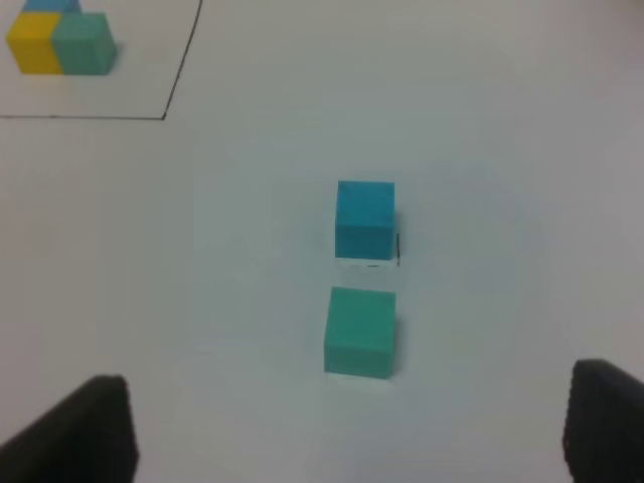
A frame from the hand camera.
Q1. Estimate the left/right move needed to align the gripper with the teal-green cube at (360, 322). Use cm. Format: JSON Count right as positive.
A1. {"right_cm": 2.6}

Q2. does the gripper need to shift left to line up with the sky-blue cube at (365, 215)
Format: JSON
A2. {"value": false}

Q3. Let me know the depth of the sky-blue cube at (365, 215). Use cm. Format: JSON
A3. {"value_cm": 41.8}

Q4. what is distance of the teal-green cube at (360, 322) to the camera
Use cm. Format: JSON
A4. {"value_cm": 37.0}

